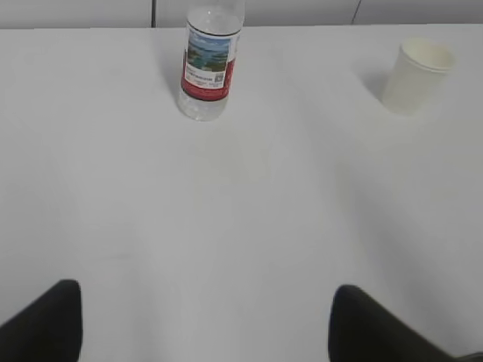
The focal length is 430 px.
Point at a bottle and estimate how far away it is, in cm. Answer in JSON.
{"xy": [216, 14], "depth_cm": 45.7}
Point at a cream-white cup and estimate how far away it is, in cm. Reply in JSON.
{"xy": [425, 62], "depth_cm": 58.3}
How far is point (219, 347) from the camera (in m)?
0.35
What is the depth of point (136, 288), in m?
0.38
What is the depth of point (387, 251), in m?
0.44
